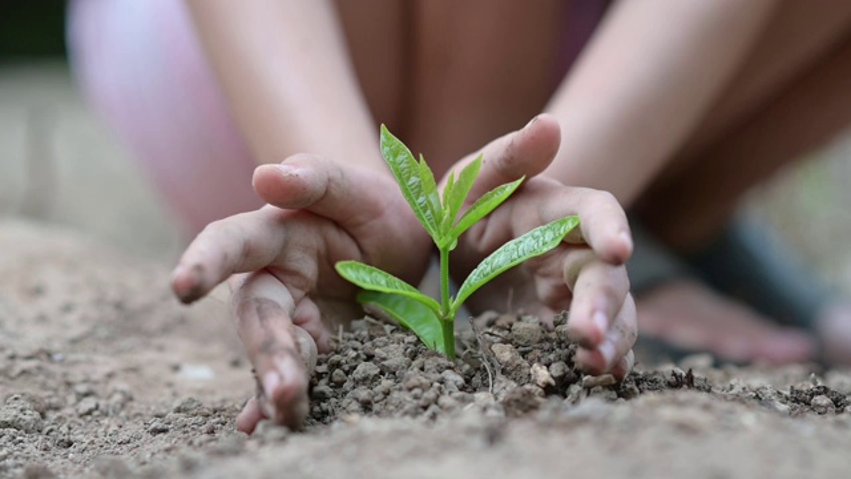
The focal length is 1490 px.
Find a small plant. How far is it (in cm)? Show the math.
Position in the image: (446, 242)
Opposite edges: (400, 322), (480, 157)
Apparent size = √((480 - 400)² + (322 - 157)²) = 183 px
Actual size ≈ 7.8 cm
Distance from the camera = focal length · actual size / apparent size = 1490 · 7.8 / 183 = 63.5 cm
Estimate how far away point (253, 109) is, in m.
0.811
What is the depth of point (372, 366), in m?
0.628
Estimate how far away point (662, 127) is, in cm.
82.3
